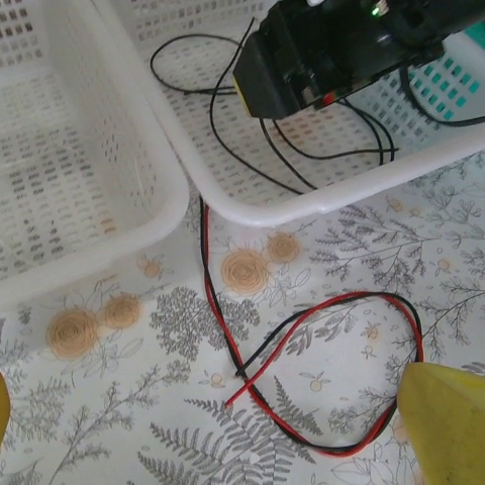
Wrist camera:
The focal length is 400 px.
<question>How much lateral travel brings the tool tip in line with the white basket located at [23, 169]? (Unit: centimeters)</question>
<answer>16.7 centimeters to the left.</answer>
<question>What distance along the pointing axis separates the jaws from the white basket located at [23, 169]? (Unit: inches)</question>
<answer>Around 11.8 inches.</answer>
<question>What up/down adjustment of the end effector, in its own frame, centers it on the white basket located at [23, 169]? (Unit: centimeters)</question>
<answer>2.8 centimeters down.</answer>
